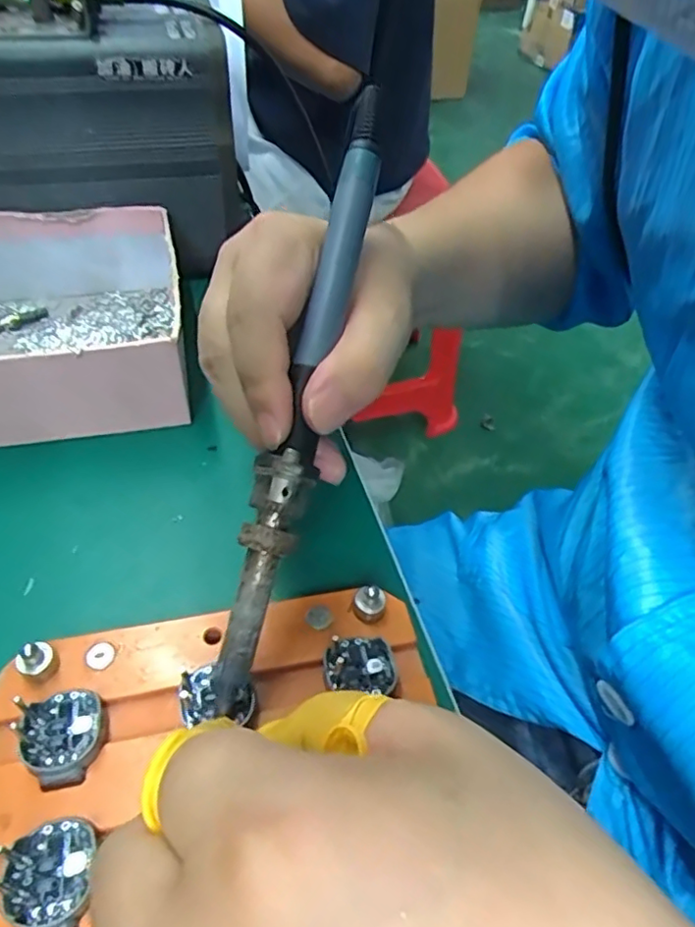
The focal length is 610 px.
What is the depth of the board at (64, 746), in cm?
20.4
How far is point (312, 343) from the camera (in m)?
0.204
